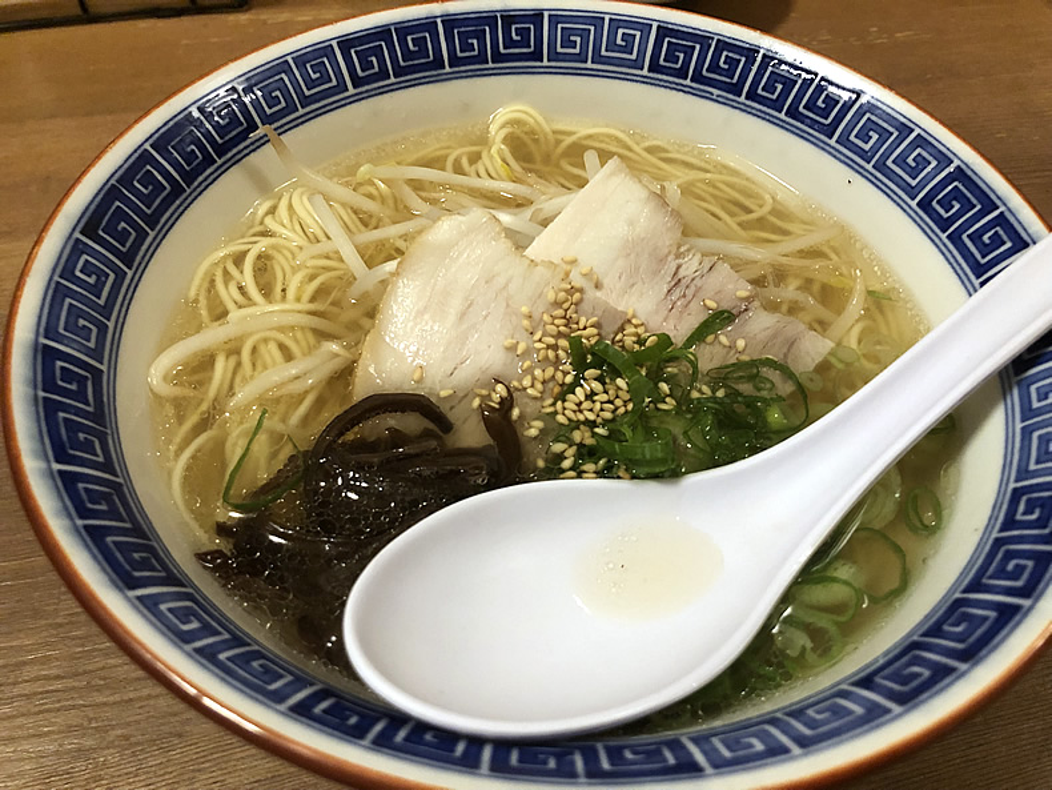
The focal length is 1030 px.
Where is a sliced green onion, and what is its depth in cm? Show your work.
Pixel: (270, 493)
Endpoints: (248, 512), (265, 409)
Apparent size = √((265 - 248)² + (512 - 409)²) = 104 px
Real size ≈ 1.9 cm
Depth = focal length · real size / apparent size = 1030 · 1.9 / 104 = 18.8 cm
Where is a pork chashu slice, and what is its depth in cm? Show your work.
Pixel: (665, 272)
Endpoints: (563, 211), (811, 368)
Apparent size = √((811 - 563)² + (368 - 211)²) = 294 px
Real size ≈ 6.2 cm
Depth = focal length · real size / apparent size = 1030 · 6.2 / 294 = 21.7 cm
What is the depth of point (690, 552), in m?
0.18
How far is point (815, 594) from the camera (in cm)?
18.7
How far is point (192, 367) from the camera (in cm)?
21.2
